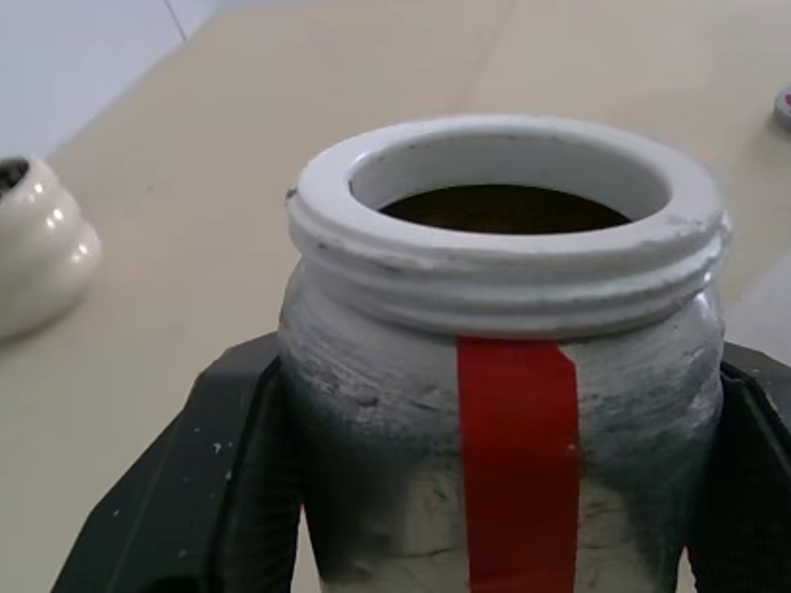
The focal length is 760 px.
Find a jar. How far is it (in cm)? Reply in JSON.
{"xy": [503, 330], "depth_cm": 6.3}
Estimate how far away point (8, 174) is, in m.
0.471
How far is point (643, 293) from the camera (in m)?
0.064
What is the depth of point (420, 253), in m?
0.062
